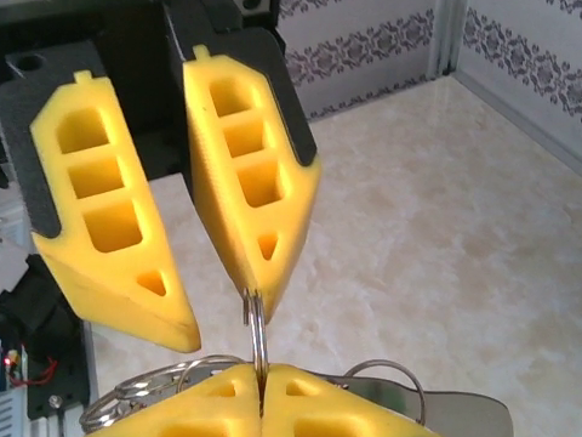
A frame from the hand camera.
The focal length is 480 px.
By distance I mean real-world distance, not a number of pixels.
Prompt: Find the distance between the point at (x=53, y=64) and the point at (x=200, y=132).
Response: approximately 39 mm

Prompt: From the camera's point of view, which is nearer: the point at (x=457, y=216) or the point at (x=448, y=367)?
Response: the point at (x=448, y=367)

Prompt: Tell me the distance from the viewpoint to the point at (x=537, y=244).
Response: approximately 627 mm

